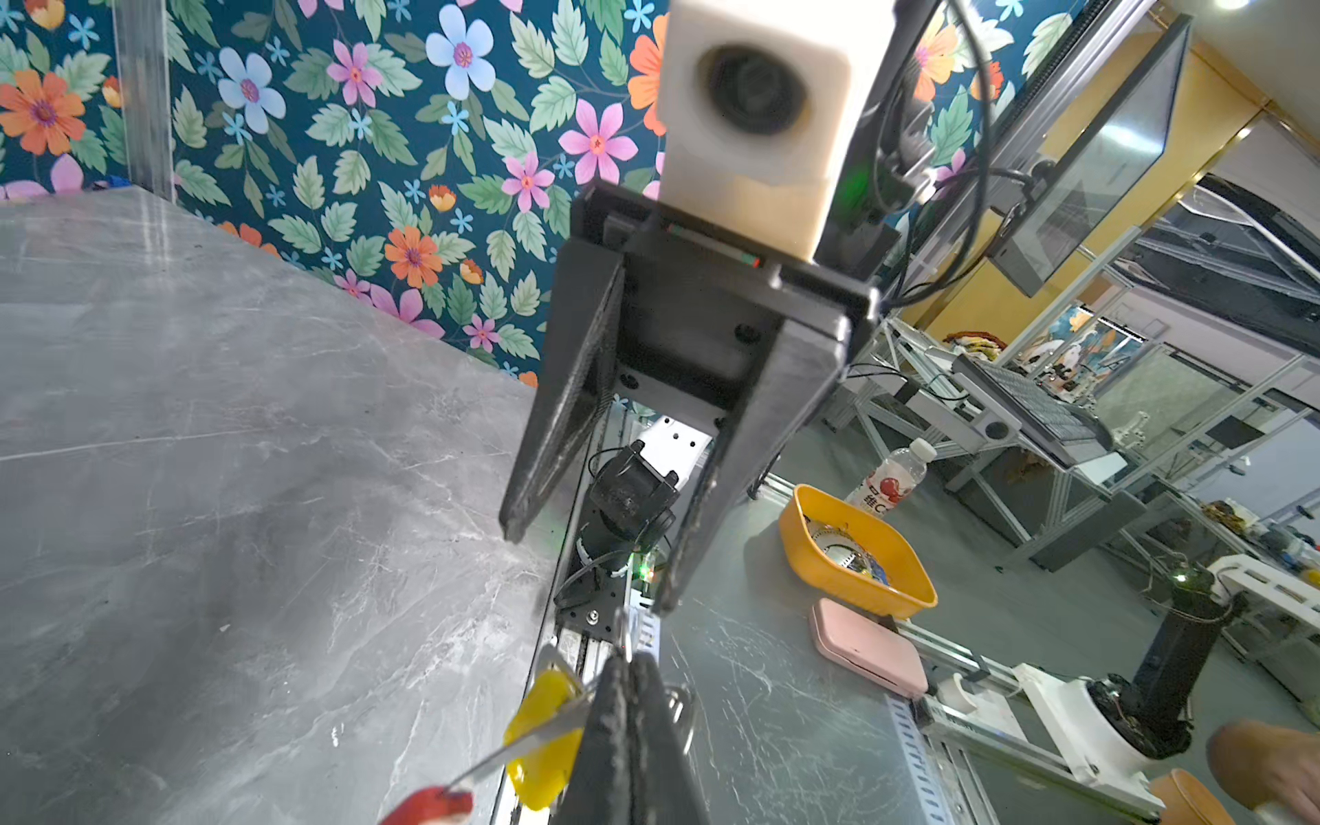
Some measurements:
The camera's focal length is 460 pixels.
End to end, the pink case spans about 172 mm.
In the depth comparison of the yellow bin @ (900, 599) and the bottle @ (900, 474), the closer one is the yellow bin.
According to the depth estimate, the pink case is 604 mm from the camera.
